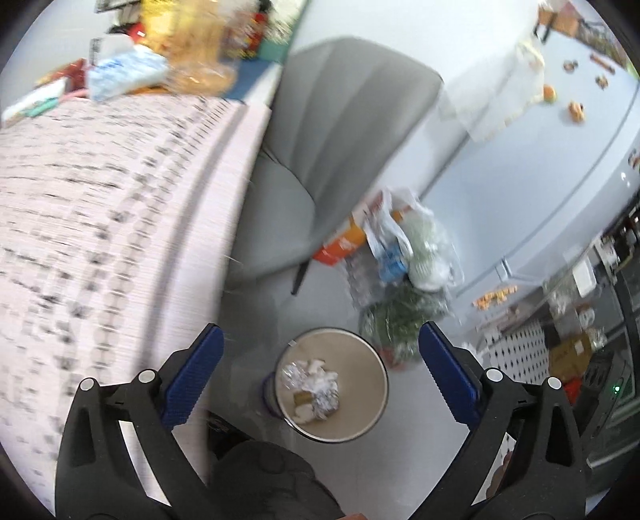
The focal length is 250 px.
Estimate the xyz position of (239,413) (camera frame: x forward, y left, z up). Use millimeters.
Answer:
(670, 268, -525)

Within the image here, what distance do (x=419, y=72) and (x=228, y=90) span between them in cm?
38.9

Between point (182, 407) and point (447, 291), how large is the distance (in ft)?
2.827

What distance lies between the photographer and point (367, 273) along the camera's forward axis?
3.245ft

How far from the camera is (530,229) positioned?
0.527 meters

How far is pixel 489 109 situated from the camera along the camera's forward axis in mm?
607

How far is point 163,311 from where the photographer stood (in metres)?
0.121

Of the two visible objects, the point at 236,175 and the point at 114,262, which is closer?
the point at 114,262

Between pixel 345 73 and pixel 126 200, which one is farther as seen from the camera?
pixel 345 73

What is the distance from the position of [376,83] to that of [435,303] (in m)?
0.687

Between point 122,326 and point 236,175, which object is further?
point 236,175

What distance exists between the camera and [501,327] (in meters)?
1.160

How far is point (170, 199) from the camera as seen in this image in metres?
0.165

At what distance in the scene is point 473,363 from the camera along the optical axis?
7.2 cm

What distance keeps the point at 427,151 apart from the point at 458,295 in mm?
577

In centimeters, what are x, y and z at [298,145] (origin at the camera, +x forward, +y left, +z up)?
(67.1, 6.2, 32.5)

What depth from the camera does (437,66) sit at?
1.854 ft
